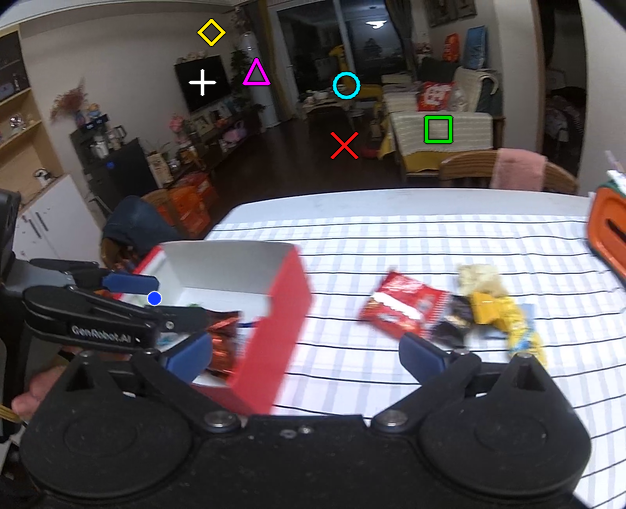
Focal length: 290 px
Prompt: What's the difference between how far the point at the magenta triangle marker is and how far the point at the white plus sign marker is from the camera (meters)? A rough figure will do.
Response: The gap is 0.7m.

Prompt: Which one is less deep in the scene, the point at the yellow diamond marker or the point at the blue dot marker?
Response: Going with the point at the blue dot marker.

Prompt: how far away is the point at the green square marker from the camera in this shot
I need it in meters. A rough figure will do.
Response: 1.6m.

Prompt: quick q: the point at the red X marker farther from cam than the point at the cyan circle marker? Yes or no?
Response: No.

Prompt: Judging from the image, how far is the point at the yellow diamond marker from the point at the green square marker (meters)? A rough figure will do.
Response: Around 3.7m.

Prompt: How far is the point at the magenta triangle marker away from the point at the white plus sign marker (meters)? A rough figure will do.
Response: roughly 1.2m

